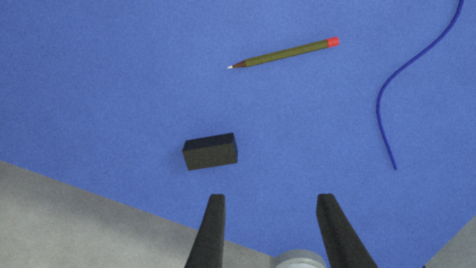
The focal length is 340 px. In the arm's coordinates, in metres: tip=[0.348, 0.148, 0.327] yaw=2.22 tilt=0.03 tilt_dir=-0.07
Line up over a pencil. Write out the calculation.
Pencil: pixel (288, 53)
Going straight down, the gripper lands at: (257, 46)
Offset right in the picture ≈ 0.033 m
Offset up in the picture ≈ -0.005 m
Picture right, in the arm's axes = (cos(yaw), sin(yaw)) = (cos(2.22), sin(2.22)) = (-0.605, 0.797)
Picture up, in the arm's axes = (-sin(yaw), cos(yaw)) = (-0.797, -0.605)
Move = offset right × picture right + offset up × picture up = 0.033 × (-0.605, 0.797) + (-0.005) × (-0.797, -0.605) = (-0.016, 0.029) m
New position = tip + move = (0.348, 0.148) + (-0.016, 0.029) = (0.332, 0.177) m
Length of the move = √((-0.016)² + 0.029²) = 0.033 m
Lined up to begin with (within 0.02 m)? 0.033 ≥ 0.02, so no
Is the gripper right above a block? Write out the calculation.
Block: pixel (210, 151)
Going straight down, the gripper lands at: (257, 46)
Offset right in the picture ≈ -0.056 m
Offset up in the picture ≈ -0.119 m
Picture right, in the arm's axes = (cos(yaw), sin(yaw)) = (cos(2.22), sin(2.22)) = (-0.605, 0.797)
Picture up, in the arm's axes = (-sin(yaw), cos(yaw)) = (-0.797, -0.605)
Move = offset right × picture right + offset up × picture up = -0.056 × (-0.605, 0.797) + (-0.119) × (-0.797, -0.605) = (0.129, 0.027) m
New position = tip + move = (0.348, 0.148) + (0.129, 0.027) = (0.477, 0.175) m
Length of the move = √(0.129² + 0.027²) = 0.132 m
Lined up (within 0.02 m)? 0.132 ≥ 0.02, so no
